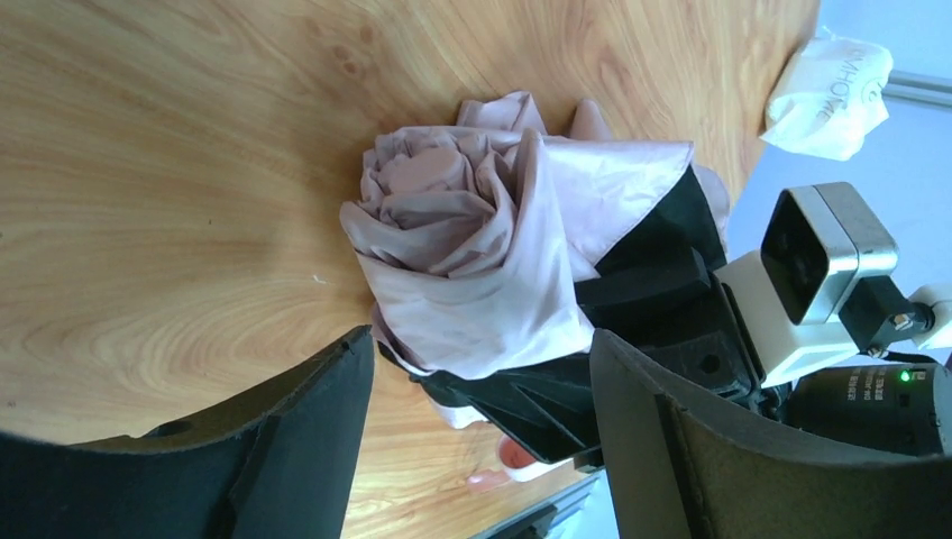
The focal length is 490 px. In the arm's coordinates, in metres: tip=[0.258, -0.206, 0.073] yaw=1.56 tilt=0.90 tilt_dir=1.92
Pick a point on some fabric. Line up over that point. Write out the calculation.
Fabric: at (491, 216)
Where the gripper would land: (347, 253)
Gap right in the picture ≈ 0.021 m
Gap up in the picture ≈ 0.026 m
Picture right, in the arm's axes = (cos(yaw), sin(yaw)) = (cos(1.56), sin(1.56)) = (0.011, 1.000)
Picture up, in the arm's axes = (-sin(yaw), cos(yaw)) = (-1.000, 0.011)
Move = gap right · picture right + gap up · picture up = 0.021 · (0.011, 1.000) + 0.026 · (-1.000, 0.011) = (-0.026, 0.021) m
New position = tip + move = (0.258, -0.206) + (-0.026, 0.021) = (0.232, -0.185) m
Distance to move = √((-0.026)² + 0.021²) = 0.033 m
Lined up to begin with (within 0.02 m)? 0.033 ≥ 0.02, so no
